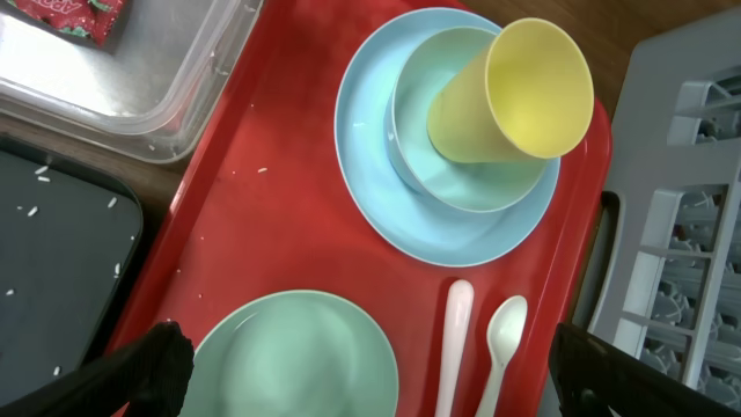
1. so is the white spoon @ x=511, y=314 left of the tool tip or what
No.
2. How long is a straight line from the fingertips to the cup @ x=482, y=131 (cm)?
14.9 cm.
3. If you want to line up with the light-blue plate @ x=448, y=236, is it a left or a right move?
Right.
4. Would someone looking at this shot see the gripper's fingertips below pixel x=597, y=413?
No.
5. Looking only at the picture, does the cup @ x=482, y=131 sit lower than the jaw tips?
No.
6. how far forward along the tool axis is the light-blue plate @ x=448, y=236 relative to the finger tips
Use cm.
17.3 cm.
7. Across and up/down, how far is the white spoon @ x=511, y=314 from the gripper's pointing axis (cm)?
11.1 cm right, then 13.1 cm down.
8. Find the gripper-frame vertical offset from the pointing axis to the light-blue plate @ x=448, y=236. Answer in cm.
7.0 cm down.
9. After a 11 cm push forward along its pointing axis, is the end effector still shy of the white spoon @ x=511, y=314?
Yes.
